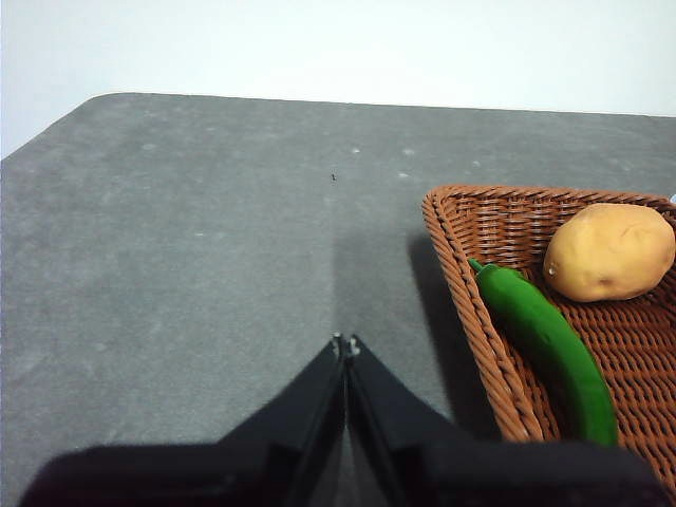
Input: Camera distance of the point at column 445, row 85? Give it in cm. Format: JSON
Output: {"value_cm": 72.6}
Input: Which is further off, the point at column 378, row 73 or the point at column 374, row 414? Format: JSON
Output: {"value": "point at column 378, row 73"}
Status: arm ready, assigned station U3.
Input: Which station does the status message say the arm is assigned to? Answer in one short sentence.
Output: The arm is assigned to station U3.
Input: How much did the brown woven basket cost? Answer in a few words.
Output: Can't tell from the photo.
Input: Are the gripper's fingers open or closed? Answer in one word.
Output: Closed
Input: what depth is the basket at column 454, row 265 at
Give it in cm. Format: JSON
Output: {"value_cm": 27.0}
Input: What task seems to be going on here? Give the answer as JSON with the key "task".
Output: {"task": "moving food items into or out of a basket"}
Input: If I'm looking through this camera, how far away is the pepper at column 544, row 342? Give it in cm. Format: JSON
Output: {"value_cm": 25.7}
